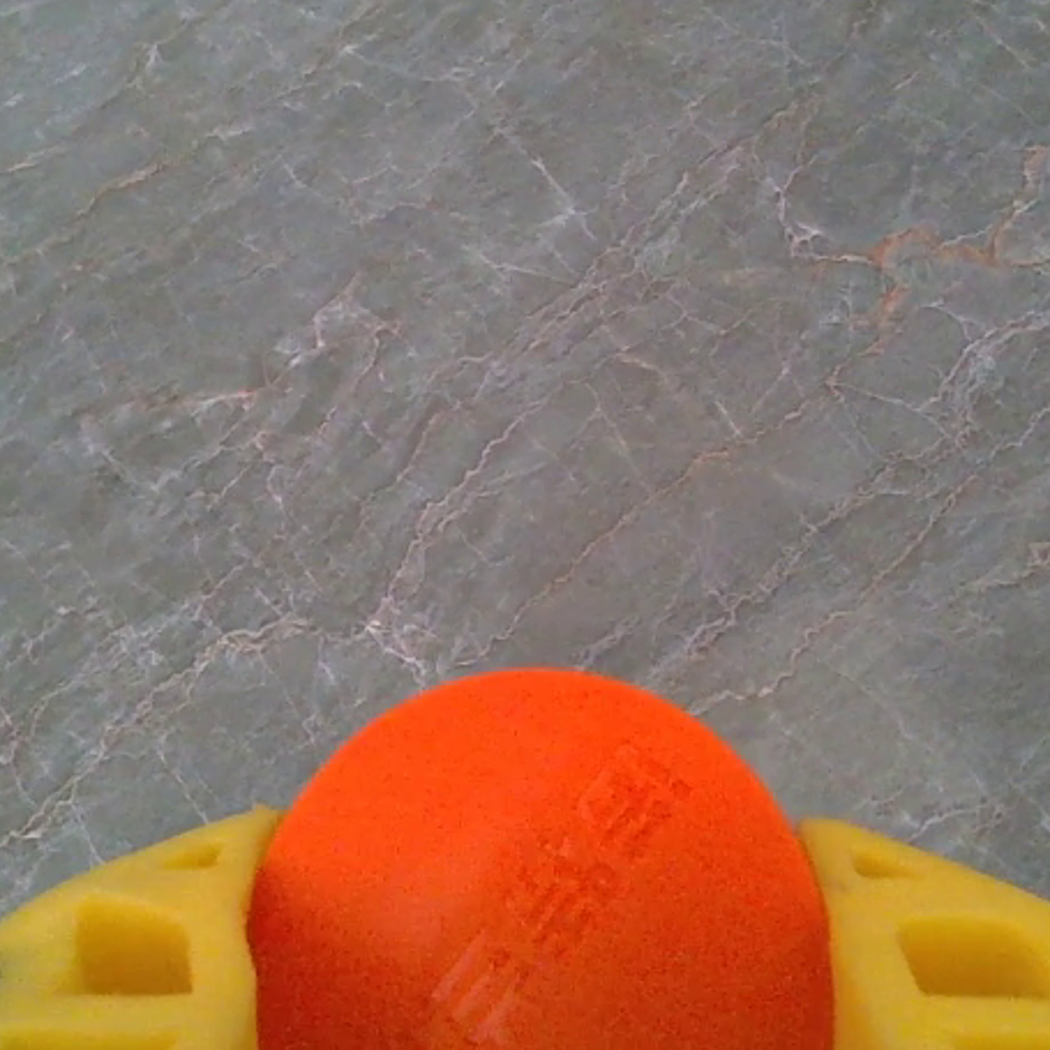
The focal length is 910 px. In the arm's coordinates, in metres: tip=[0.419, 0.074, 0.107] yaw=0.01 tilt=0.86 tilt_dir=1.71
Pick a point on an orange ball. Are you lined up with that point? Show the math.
Orange ball: at (538, 878)
Going straight down, the gripper lands at: (564, 874)
Offset right in the image ≈ 0.001 m
Offset up in the image ≈ -0.001 m
Image right, in the arm's axes = (cos(yaw), sin(yaw)) = (cos(0.01), sin(0.01)) = (1.000, 0.010)
Image up, in the arm's axes = (-sin(yaw), cos(yaw)) = (-0.010, 1.000)
Move = offset right × image right + offset up × image up = 0.001 × (1.000, 0.010) + (-0.001) × (-0.010, 1.000) = (0.001, -0.001) m
Goal = tip + move = (0.419, 0.074) + (0.001, -0.001) = (0.420, 0.073) m
Distance to move = √(0.001² + (-0.001)²) = 0.001 m
Lined up (within 0.02 m)? 0.001 < 0.02, so yes
